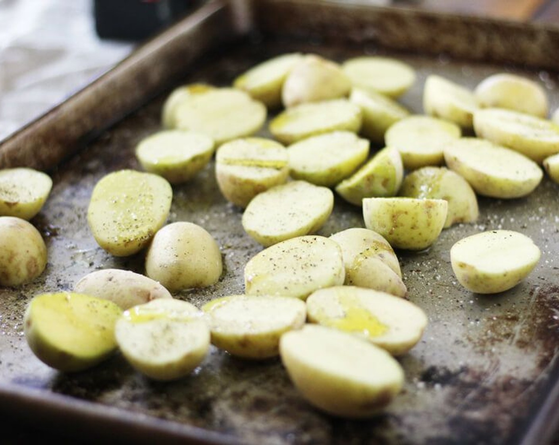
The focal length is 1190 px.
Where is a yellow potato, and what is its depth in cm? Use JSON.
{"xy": [253, 323], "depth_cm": 59.6}
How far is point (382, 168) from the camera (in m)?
0.724
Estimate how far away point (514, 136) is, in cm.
76.1
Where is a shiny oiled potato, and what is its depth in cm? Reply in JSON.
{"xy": [120, 287], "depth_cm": 63.0}
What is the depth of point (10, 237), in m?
0.672
